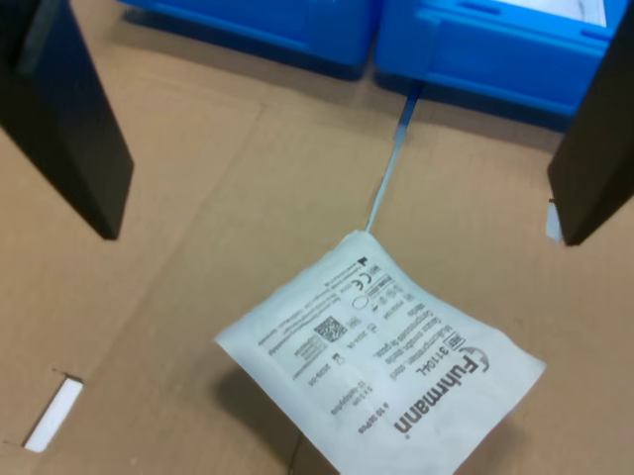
the packet at (381, 360) observed depth - 19.3 cm
depth of the surface at (278, 70) - 34.5 cm
measured depth of the surface at (615, 206) - 10.2 cm
the surface at (558, 96) observed depth - 31.4 cm
